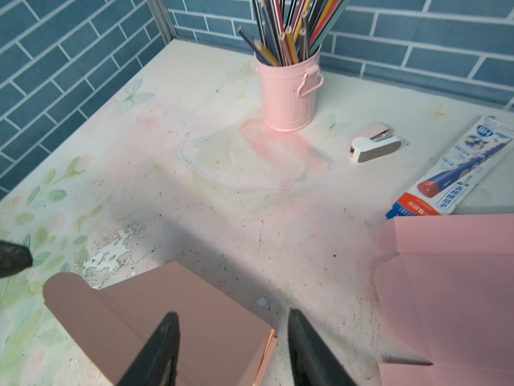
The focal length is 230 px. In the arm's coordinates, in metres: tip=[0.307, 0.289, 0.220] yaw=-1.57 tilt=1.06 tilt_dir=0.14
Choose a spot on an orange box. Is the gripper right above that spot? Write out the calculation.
Orange box: pixel (116, 313)
Going straight down, the gripper lands at: (265, 339)
Offset right in the picture: about -0.112 m
Offset up in the picture: about 0.016 m
Picture right, in the arm's axes = (cos(yaw), sin(yaw)) = (cos(-1.57), sin(-1.57)) = (0.001, -1.000)
Picture up, in the arm's axes = (-sin(yaw), cos(yaw)) = (1.000, 0.001)
Move = offset right * picture right + offset up * picture up = -0.112 * (0.001, -1.000) + 0.016 * (1.000, 0.001) = (0.016, 0.112) m
Goal = tip + move = (0.307, 0.289) + (0.016, 0.112) = (0.323, 0.401) m
Distance to move = sqrt(0.016^2 + 0.112^2) = 0.113 m
Lined up (within 0.02 m)? 0.113 >= 0.02, so no
